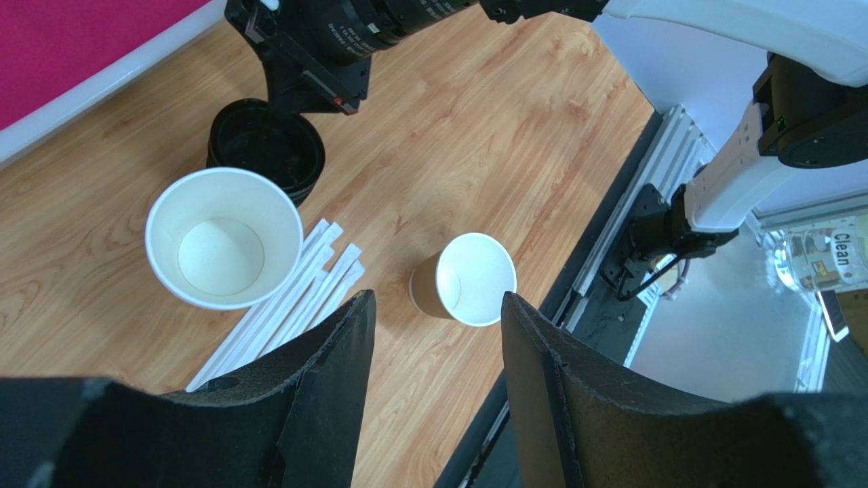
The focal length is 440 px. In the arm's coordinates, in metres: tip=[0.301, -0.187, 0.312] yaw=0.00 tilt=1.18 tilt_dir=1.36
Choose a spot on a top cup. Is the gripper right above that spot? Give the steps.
Top cup: at (224, 232)
Going straight down, the gripper lands at: (294, 340)
Error right in the image: about -0.070 m
Error up in the image: about 0.079 m
Image right, in the arm's axes = (cos(yaw), sin(yaw)) = (cos(0.00), sin(0.00)) = (1.000, 0.000)
Image up, in the arm's axes = (-sin(yaw), cos(yaw)) = (0.000, 1.000)
Move = error right * image right + error up * image up = -0.070 * (1.000, 0.000) + 0.079 * (0.000, 1.000) = (-0.070, 0.079) m
Target = tip + move = (0.301, -0.187) + (-0.070, 0.079) = (0.231, -0.108) m
Length of the move = sqrt((-0.070)^2 + 0.079^2) = 0.106 m
Lined up (within 0.02 m)? 0.106 >= 0.02, so no
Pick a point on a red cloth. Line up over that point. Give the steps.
Red cloth: at (64, 36)
Going straight down, the gripper lands at: (294, 340)
Error right in the image: about -0.184 m
Error up in the image: about 0.194 m
Image right, in the arm's axes = (cos(yaw), sin(yaw)) = (cos(0.00), sin(0.00)) = (1.000, 0.000)
Image up, in the arm's axes = (-sin(yaw), cos(yaw)) = (0.000, 1.000)
Move = error right * image right + error up * image up = -0.184 * (1.000, 0.000) + 0.194 * (0.000, 1.000) = (-0.184, 0.194) m
Target = tip + move = (0.301, -0.187) + (-0.184, 0.194) = (0.117, 0.007) m
Length of the move = sqrt((-0.184)^2 + 0.194^2) = 0.267 m
Lined up before moving (within 0.02 m)? 0.267 >= 0.02, so no
